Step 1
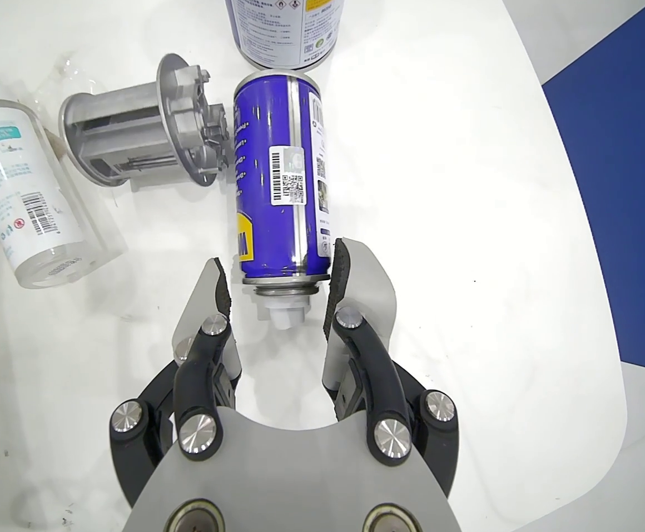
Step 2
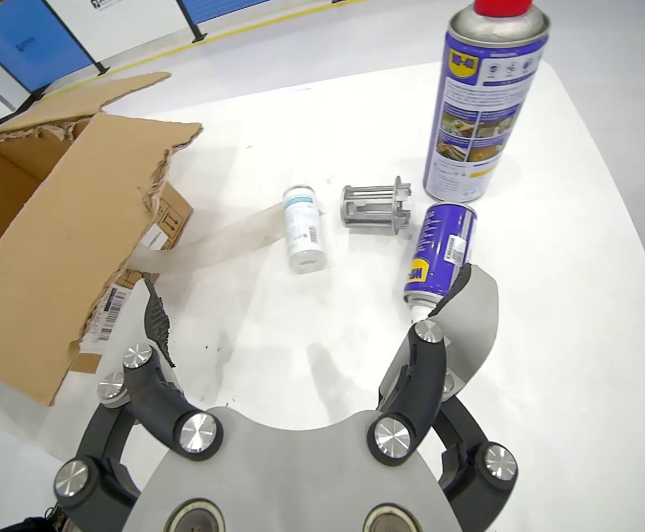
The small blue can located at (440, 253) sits 22.3 centimeters from the camera.
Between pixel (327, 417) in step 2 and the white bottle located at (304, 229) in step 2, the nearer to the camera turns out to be pixel (327, 417) in step 2.
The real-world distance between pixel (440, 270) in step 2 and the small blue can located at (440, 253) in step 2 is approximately 1.5 centimeters.
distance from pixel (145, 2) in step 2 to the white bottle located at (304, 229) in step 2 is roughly 339.4 centimeters
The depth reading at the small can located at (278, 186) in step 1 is 11.1 centimeters.
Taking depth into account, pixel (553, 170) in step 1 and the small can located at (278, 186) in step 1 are 18.4 centimeters apart.
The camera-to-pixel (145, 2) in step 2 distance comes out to 208.8 centimeters.
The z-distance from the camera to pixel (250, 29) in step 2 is 222.2 centimeters.
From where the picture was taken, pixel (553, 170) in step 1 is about 17.5 centimeters away.
